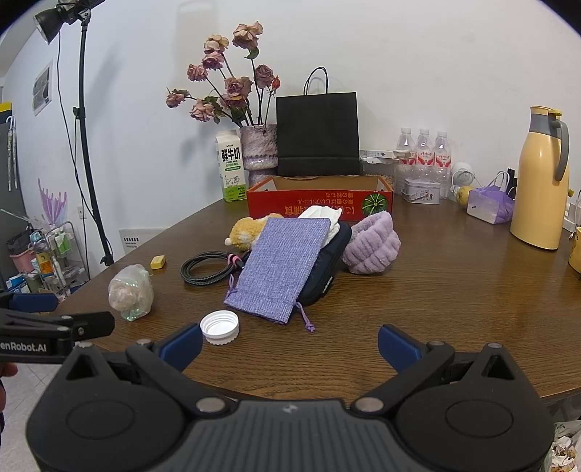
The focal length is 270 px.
Query: In this picture, how far from the camera is the lid located at (220, 327)?
Result: 26.5 cm
Query: Which lies at the greater depth: pixel (163, 239) or the pouch located at (283, 265)?
Result: pixel (163, 239)
Query: Checking: how far is the dark case located at (327, 269) from the lid located at (220, 327)?
Result: 14.3 cm
Query: From this vantage point, how far off is the dark case located at (327, 269)?
Result: 32.4 cm
